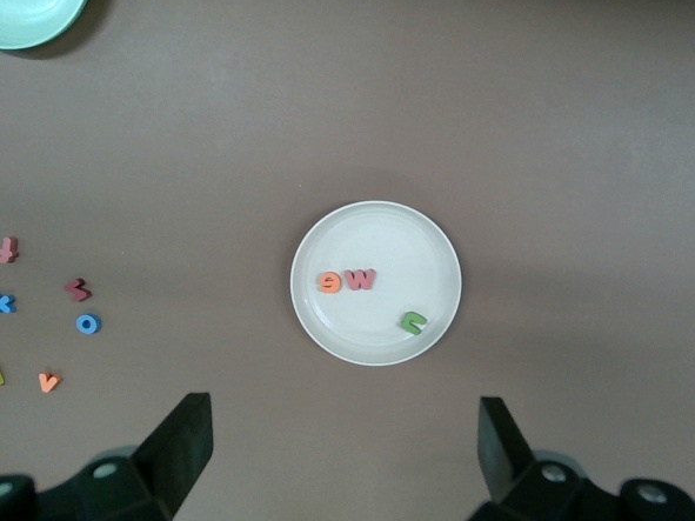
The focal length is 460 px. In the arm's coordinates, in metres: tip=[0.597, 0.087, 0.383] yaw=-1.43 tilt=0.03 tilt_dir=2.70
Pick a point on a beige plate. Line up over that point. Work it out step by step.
Beige plate: at (376, 233)
Where the gripper would land: (373, 244)
Error right in the picture ≈ 0.005 m
Error up in the picture ≈ 0.013 m
Picture right, in the arm's axes = (cos(yaw), sin(yaw)) = (cos(-1.43), sin(-1.43)) = (0.140, -0.990)
Picture up, in the arm's axes = (-sin(yaw), cos(yaw)) = (0.990, 0.140)
Move = error right × picture right + error up × picture up = 0.005 × (0.140, -0.990) + 0.013 × (0.990, 0.140) = (0.014, -0.003) m
Goal = tip + move = (0.597, 0.087) + (0.014, -0.003) = (0.611, 0.084) m
Length of the move = √(0.014² + (-0.003)²) = 0.014 m
Lined up before moving (within 0.02 m)? 0.014 < 0.02, so yes
